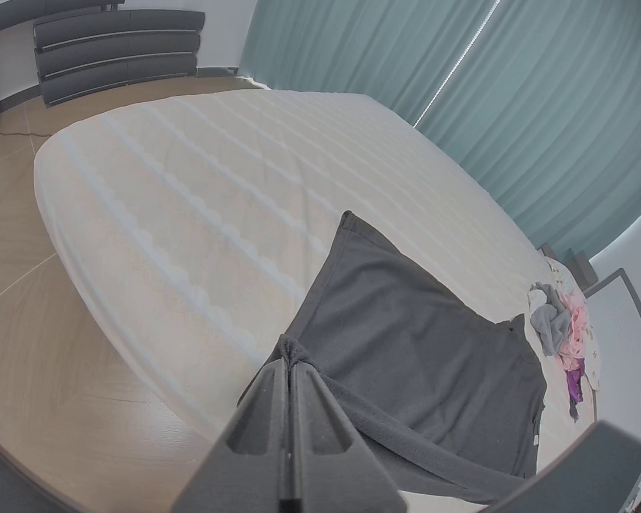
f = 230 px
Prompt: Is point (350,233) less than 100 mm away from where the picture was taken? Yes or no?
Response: No

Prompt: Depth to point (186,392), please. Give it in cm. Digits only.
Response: 15

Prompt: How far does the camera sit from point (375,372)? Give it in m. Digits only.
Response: 0.22

